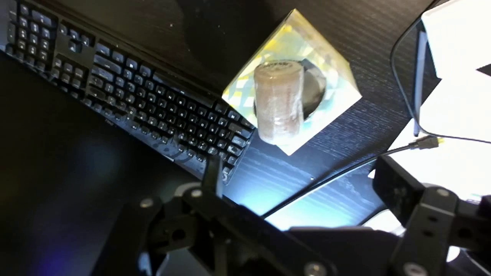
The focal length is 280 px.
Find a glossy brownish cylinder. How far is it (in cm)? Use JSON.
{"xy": [279, 101], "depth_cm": 28.4}
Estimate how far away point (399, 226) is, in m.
0.529
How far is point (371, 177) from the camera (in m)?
0.497
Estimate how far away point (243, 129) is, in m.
0.459
